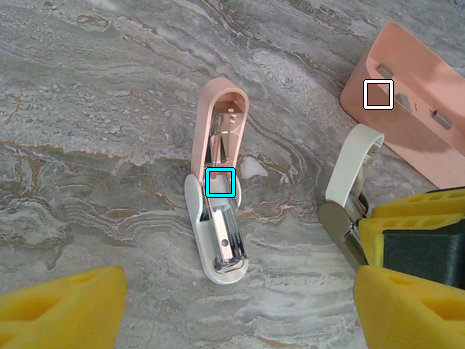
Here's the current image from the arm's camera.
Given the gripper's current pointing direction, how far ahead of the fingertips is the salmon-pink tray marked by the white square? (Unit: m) 0.184 meters
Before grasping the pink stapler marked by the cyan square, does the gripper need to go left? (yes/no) Yes
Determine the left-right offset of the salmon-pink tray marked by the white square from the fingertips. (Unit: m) 0.120 meters to the right
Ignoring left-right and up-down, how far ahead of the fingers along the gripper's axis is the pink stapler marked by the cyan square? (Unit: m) 0.083 meters
